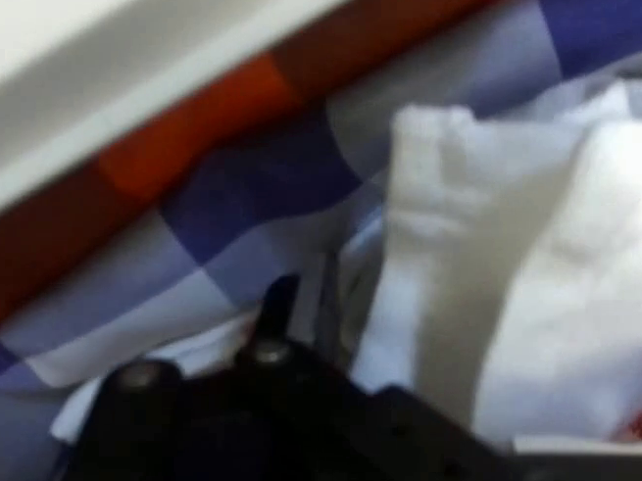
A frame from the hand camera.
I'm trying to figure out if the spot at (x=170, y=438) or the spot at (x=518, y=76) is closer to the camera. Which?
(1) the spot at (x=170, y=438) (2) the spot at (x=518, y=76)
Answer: (1)
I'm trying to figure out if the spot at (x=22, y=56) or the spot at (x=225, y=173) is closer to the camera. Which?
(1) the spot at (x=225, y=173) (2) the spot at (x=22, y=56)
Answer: (2)
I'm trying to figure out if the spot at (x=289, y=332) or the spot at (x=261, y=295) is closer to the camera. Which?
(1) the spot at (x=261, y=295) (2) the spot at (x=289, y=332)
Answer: (2)
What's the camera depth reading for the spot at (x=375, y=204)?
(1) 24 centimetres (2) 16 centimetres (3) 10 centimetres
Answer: (2)
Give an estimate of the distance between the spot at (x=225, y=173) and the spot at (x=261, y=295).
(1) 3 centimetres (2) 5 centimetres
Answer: (1)
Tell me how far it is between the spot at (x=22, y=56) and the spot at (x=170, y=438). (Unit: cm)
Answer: 5 centimetres
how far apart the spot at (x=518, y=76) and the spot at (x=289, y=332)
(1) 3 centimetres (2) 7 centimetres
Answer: (2)
